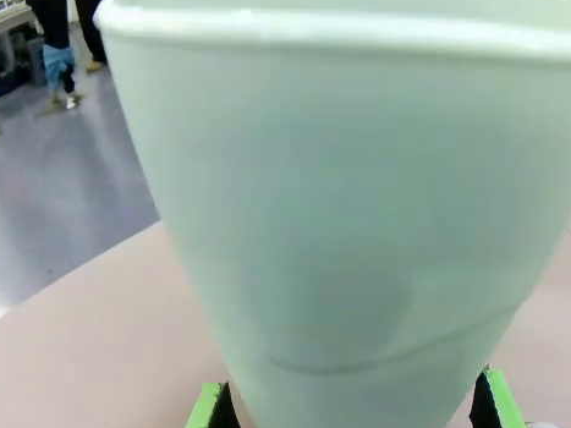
Input: How far is pixel (111, 197) to pixel (240, 401)? Use centimeters.
Output: Pixel (240, 401) lies at a distance from pixel (111, 197) of about 179.0 centimeters.
Input: Estimate the distance between the camera and pixel (306, 265). Use centimeters.
Output: The depth of pixel (306, 265) is 5.7 centimeters.
Input: Now determine: pixel (240, 401) or pixel (26, 201), which is farther from the camera?
Output: From the camera's viewpoint, the farther of pixel (240, 401) and pixel (26, 201) is pixel (26, 201).
